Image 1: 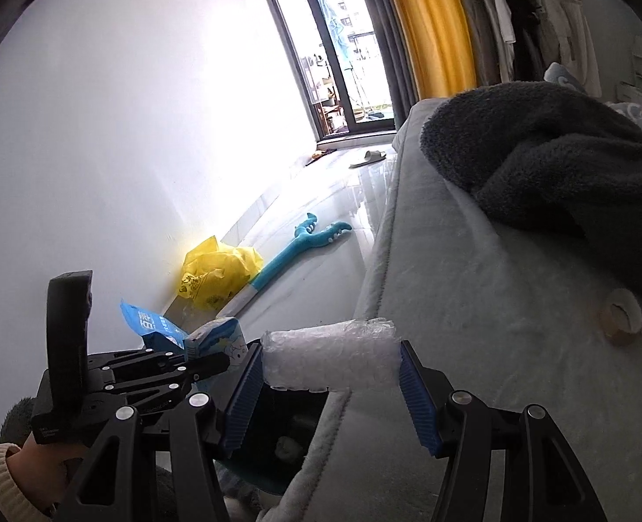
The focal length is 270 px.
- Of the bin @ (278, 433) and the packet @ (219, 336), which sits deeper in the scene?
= bin
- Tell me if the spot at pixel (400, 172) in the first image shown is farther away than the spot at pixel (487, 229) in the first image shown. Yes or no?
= yes
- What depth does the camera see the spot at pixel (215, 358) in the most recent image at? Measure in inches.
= 8.1
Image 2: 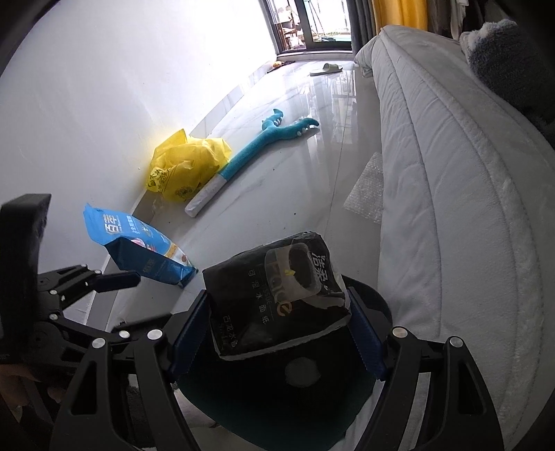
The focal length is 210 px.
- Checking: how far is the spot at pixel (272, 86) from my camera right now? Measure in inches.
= 46.5
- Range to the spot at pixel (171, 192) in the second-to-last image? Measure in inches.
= 37.7
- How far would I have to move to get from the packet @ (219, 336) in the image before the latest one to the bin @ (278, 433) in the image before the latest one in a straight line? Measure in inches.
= 17.1
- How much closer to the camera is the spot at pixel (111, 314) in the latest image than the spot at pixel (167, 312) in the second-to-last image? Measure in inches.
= 12.4
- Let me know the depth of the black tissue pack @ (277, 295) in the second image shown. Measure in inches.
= 4.0
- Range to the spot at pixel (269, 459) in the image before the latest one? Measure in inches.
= 18.2
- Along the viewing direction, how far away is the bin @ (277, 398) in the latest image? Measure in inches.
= 13.6
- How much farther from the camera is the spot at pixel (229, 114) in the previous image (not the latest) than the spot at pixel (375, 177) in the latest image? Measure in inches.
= 24.3
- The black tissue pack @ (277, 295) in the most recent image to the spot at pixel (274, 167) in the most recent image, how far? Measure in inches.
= 27.7
